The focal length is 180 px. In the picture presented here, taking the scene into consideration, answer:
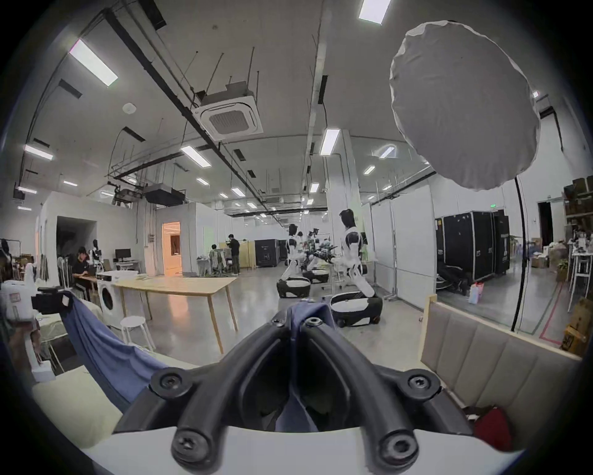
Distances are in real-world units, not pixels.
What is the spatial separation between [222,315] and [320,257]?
82.81 inches

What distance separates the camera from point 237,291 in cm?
433.4

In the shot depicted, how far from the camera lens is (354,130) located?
5.445m

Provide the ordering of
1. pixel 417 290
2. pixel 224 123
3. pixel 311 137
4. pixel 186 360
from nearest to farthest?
pixel 186 360
pixel 417 290
pixel 224 123
pixel 311 137

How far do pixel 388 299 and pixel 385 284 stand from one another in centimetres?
49.0

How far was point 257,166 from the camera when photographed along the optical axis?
776.1 cm

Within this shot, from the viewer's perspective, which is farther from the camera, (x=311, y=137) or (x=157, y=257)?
(x=157, y=257)

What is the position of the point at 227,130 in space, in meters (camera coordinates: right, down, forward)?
(-1.268, -1.946, 2.657)

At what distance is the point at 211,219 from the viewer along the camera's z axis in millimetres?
7180

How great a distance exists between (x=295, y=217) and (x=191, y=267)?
5106 millimetres

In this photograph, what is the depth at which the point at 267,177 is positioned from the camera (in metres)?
8.384

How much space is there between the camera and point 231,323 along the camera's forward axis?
2.426 metres

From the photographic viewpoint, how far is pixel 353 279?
218.6 centimetres

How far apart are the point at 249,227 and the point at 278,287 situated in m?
5.079

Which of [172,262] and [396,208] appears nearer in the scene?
[396,208]

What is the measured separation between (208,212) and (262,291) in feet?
15.529

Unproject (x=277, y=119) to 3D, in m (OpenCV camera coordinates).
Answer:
(-0.599, -3.772, 4.748)

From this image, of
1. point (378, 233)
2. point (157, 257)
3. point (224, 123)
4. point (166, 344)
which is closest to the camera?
point (166, 344)

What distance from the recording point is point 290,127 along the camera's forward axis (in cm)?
522.0

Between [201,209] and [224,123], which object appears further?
[201,209]

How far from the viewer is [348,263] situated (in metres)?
2.026

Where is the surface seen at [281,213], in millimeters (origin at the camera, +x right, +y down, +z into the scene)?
(-686, -1137, 8059)

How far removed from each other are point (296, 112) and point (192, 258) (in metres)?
6.433
